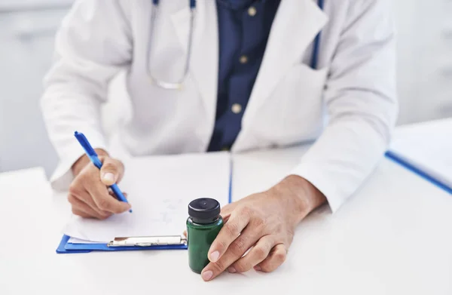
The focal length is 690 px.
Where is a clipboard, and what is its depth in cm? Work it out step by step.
Pixel: (131, 241)
Edge pixels: (57, 253), (230, 201)
Span in the image = sqrt((230 - 57)**2 + (253 - 201)**2) = 181 px
True span ~ 23.2 cm
Distance = focal length * true span / span in the image = 690 * 23.2 / 181 = 88.4 cm
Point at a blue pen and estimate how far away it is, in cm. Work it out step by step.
Pixel: (97, 162)
Edge pixels: (76, 131), (131, 212)
Span in the image = sqrt((131 - 76)**2 + (212 - 131)**2) = 98 px
True span ~ 13.4 cm
Distance = focal length * true span / span in the image = 690 * 13.4 / 98 = 94.3 cm
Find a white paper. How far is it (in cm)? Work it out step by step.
Pixel: (160, 195)
Edge pixels: (74, 238), (229, 161)
Span in the image = sqrt((229 - 74)**2 + (238 - 161)**2) = 173 px
True span ~ 25.8 cm
Distance = focal length * true span / span in the image = 690 * 25.8 / 173 = 102.9 cm
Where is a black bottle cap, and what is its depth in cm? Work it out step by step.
Pixel: (204, 210)
Edge pixels: (188, 211), (220, 209)
Span in the image = sqrt((220 - 188)**2 + (211 - 209)**2) = 32 px
True span ~ 3.7 cm
Distance = focal length * true span / span in the image = 690 * 3.7 / 32 = 79.8 cm
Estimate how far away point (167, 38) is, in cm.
118.3
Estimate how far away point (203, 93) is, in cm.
119.4
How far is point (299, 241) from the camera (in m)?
0.91
